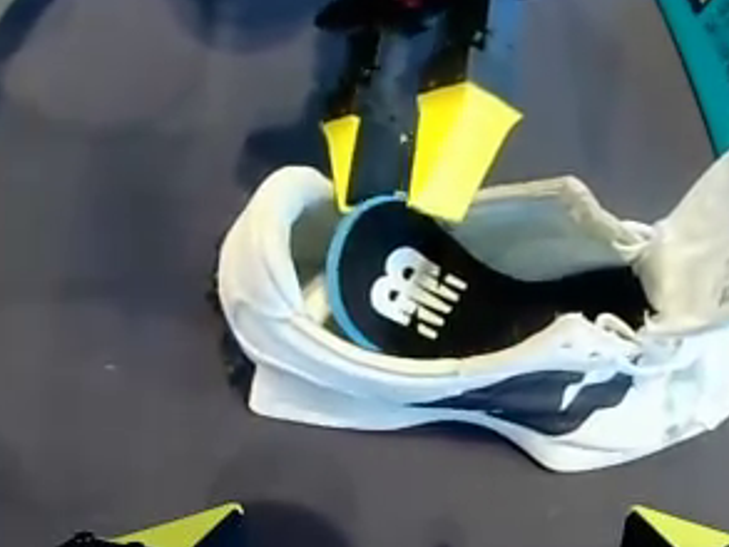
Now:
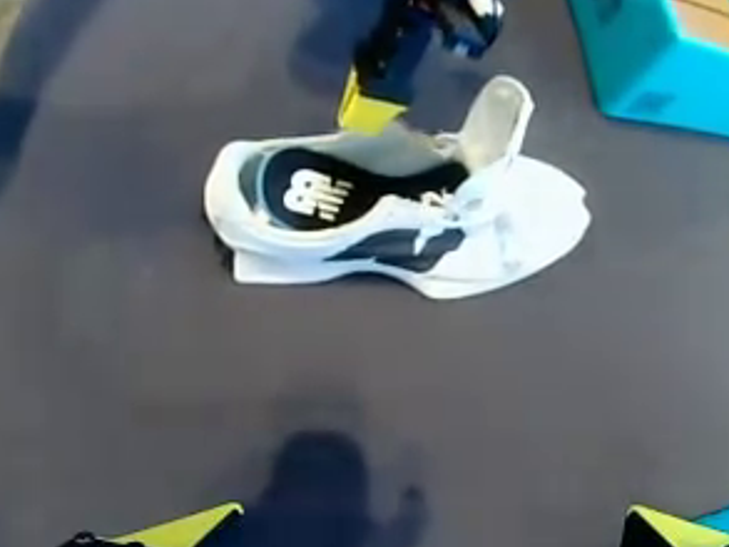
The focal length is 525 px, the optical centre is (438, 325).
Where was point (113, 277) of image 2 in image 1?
[63, 364]
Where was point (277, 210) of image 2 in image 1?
[354, 309]
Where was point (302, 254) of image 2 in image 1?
[378, 391]
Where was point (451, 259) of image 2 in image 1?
[602, 419]
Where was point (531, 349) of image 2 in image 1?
hidden
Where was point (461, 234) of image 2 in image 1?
[629, 384]
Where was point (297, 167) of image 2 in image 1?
[398, 242]
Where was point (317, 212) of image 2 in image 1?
[414, 323]
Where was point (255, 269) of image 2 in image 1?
[287, 400]
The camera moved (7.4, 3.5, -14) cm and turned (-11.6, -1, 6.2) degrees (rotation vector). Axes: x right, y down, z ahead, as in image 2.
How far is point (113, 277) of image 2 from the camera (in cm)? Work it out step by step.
Match in image 1: (63, 364)
Lens distortion: too large to triangulate
Depth by eye ≈ 36.6 cm
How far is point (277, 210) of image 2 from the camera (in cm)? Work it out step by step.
Match in image 1: (354, 309)
Lens distortion: too large to triangulate
Depth by eye ≈ 31.8 cm
